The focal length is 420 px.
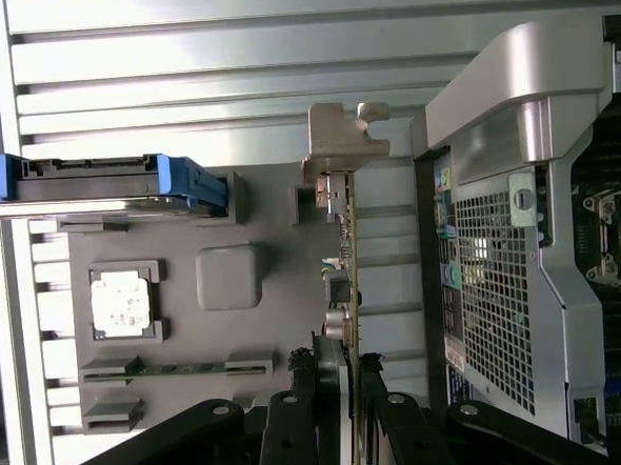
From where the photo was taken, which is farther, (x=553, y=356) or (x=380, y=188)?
(x=380, y=188)

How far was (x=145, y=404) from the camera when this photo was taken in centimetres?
32.9

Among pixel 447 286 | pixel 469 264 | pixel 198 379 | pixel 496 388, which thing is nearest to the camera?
pixel 496 388

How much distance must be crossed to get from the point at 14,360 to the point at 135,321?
11.9 cm

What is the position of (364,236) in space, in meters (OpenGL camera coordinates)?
(0.044, -0.003, -0.338)

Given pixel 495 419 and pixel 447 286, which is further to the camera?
pixel 447 286

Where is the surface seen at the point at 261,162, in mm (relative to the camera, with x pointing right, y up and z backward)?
(-40, 56, -337)

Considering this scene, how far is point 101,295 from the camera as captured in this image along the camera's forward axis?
0.314m

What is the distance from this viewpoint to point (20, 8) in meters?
0.337

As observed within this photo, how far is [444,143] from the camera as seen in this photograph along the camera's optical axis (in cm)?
26.8

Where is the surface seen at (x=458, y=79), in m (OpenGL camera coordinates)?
(0.080, 0.083, -0.225)

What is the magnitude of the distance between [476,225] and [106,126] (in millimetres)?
292

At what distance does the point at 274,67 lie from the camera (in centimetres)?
33.7

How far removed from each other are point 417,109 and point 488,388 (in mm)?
215

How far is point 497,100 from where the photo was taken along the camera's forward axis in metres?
0.185

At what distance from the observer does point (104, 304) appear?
0.314 m

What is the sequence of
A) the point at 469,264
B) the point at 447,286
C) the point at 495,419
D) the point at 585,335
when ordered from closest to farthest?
the point at 495,419, the point at 585,335, the point at 469,264, the point at 447,286

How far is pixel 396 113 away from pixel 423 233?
0.100 m

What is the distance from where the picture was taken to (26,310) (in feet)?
1.101

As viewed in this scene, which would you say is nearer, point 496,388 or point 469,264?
point 496,388

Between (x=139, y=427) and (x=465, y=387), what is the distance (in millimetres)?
264

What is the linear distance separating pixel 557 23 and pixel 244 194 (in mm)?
225

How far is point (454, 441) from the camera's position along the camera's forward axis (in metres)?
0.099
